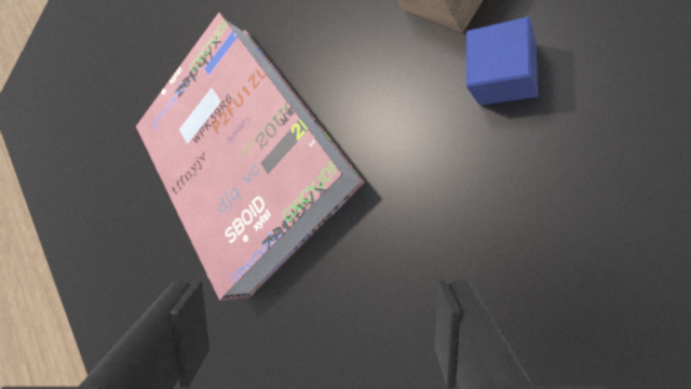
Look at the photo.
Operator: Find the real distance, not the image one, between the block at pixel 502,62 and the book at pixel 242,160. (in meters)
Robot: The distance is about 0.169 m.
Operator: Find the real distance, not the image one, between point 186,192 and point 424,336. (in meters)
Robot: The distance is about 0.192 m.
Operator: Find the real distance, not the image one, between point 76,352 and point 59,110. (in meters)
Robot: The distance is about 2.043 m.
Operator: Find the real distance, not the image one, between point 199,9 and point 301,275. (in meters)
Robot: The distance is about 0.260 m.
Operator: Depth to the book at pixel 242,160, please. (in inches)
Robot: Looks like 10.8 in.
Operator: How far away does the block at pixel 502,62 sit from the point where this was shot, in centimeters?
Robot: Looks like 19.5 cm.
